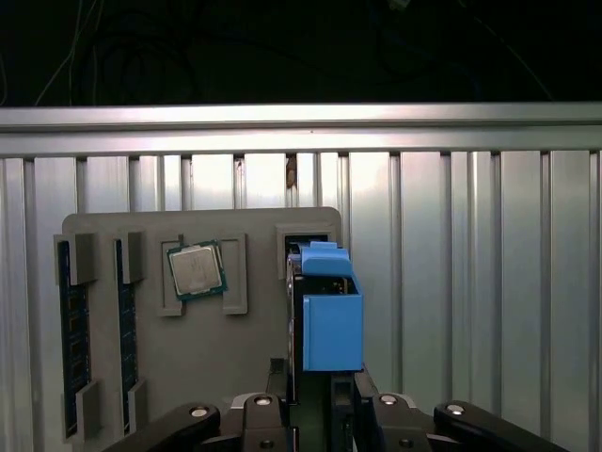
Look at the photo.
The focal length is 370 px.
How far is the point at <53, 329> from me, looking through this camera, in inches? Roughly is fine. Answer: about 11 inches
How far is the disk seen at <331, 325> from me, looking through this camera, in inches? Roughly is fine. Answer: about 5 inches
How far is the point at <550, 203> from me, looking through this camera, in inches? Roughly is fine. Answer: about 11 inches
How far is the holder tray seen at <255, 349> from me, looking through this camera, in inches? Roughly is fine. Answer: about 11 inches
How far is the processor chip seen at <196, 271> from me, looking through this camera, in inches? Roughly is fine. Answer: about 10 inches
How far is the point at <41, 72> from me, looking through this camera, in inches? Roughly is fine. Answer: about 39 inches
